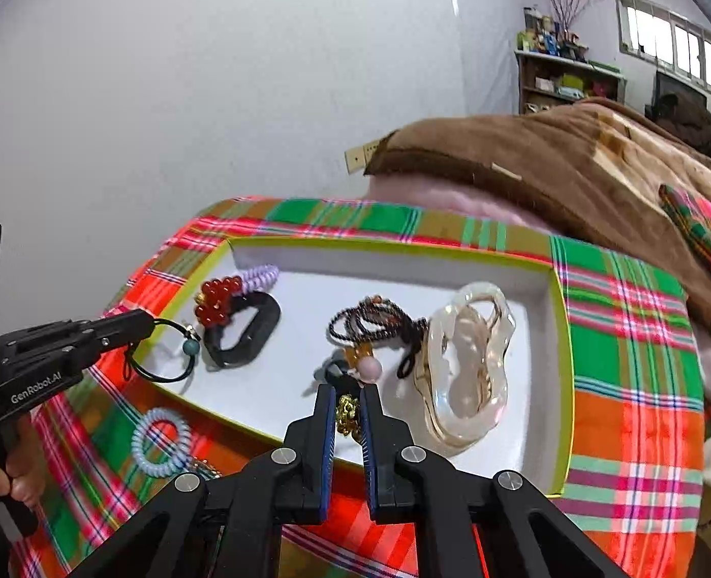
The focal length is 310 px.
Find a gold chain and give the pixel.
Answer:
[347, 415]

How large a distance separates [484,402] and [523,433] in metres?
0.043

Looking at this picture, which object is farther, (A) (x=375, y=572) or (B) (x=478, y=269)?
(B) (x=478, y=269)

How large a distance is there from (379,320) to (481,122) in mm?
412

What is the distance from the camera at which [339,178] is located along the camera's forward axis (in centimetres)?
111.5

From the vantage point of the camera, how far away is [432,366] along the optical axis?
5.52 inches

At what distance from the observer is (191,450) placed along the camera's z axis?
0.163 m

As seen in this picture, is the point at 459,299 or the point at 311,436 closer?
the point at 311,436

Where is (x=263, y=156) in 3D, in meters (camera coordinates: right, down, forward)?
(-0.283, -0.421, 0.891)

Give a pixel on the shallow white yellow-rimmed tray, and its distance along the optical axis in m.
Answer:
[563, 331], 0.151 m

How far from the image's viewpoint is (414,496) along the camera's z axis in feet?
0.202

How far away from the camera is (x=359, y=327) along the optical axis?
20.7 centimetres

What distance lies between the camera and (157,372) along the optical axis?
203 mm

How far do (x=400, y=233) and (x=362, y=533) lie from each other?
244mm

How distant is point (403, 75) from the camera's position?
105.5cm

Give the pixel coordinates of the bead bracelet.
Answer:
(217, 298)

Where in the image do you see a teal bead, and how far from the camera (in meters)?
(191,346), 0.209 meters

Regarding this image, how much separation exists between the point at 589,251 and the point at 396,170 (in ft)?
0.914

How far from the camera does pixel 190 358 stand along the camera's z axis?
0.209 meters

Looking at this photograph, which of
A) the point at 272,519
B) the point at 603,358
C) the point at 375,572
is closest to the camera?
the point at 272,519

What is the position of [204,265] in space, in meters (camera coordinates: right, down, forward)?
(-0.134, -0.023, 0.254)

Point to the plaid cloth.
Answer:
(637, 382)

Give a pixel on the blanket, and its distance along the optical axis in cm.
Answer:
(576, 168), 36.1 cm
